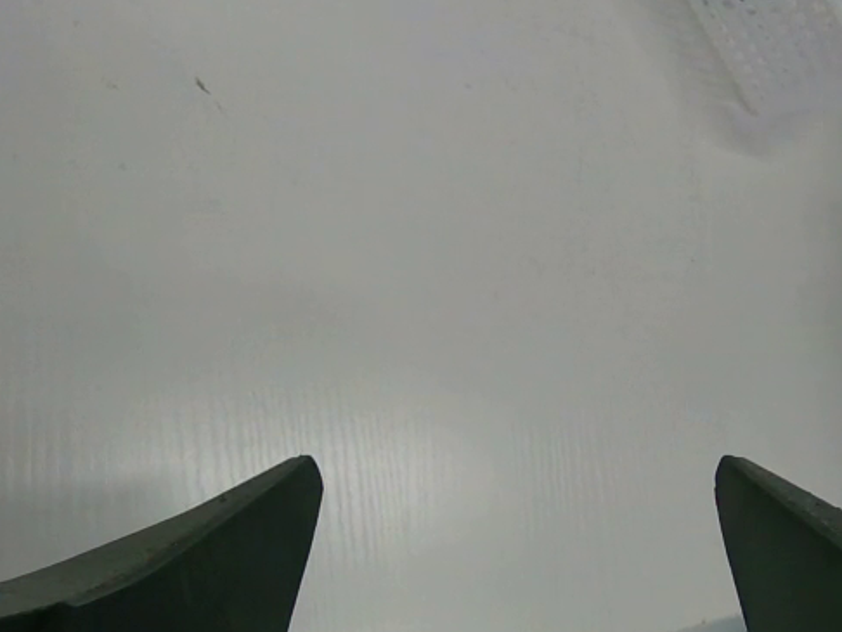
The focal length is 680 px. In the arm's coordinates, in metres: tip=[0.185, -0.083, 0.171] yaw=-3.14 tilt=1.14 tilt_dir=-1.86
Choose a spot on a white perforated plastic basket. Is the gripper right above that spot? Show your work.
White perforated plastic basket: at (808, 35)
Going straight down, the gripper lands at: (287, 492)
Error right in the image ~ 0.268 m
Error up in the image ~ 0.272 m
Image right, in the arm's axes = (cos(yaw), sin(yaw)) = (cos(-3.14), sin(-3.14)) = (-1.000, -0.002)
Image up, in the arm's axes = (-sin(yaw), cos(yaw)) = (0.002, -1.000)
Move = error right * image right + error up * image up = 0.268 * (-1.000, -0.002) + 0.272 * (0.002, -1.000) = (-0.267, -0.273) m
New position = tip + move = (0.185, -0.083) + (-0.267, -0.273) = (-0.082, -0.356) m
Distance to move = sqrt((-0.267)**2 + (-0.273)**2) = 0.382 m
Lined up (within 0.02 m)? 0.382 >= 0.02, so no
